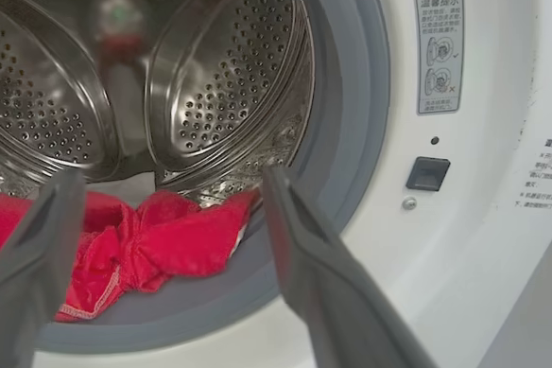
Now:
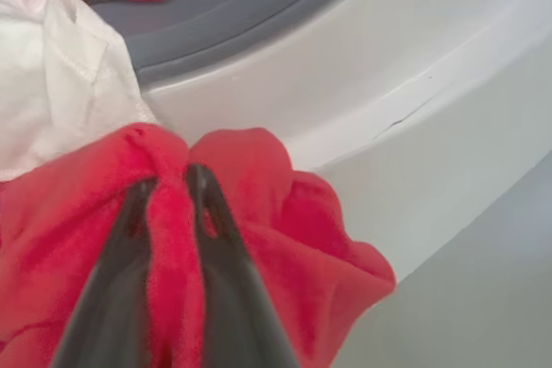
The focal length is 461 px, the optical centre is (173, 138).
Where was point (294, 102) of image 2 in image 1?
[271, 354]
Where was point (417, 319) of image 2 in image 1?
out of view
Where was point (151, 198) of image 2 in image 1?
moved
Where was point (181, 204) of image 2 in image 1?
moved
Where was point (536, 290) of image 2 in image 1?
out of view
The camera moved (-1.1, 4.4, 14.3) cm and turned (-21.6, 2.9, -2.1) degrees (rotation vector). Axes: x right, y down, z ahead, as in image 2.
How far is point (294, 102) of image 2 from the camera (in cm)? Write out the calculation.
Match in image 1: (271, 354)
Lens distortion: small
Corrected for the turn = (271, 354) rotated by (21.6, -2.9, 2.1) degrees = (235, 168)
Disparity in y = 168 − 102 = 66 px
Pixels from centre = 168 − 138 = 30 px
Depth = (focal length × move down − pixels from centre × move ahead) / disparity = (461 × 4.4 − 30 × 14.3) / 66 = (2028.4 − 429) / 66 = 1599.4 / 66 = 24.2 cm
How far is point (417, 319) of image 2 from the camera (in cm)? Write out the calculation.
Match in image 1: out of view, so can't triangulate
Estimated depth ≈ 51.7 cm
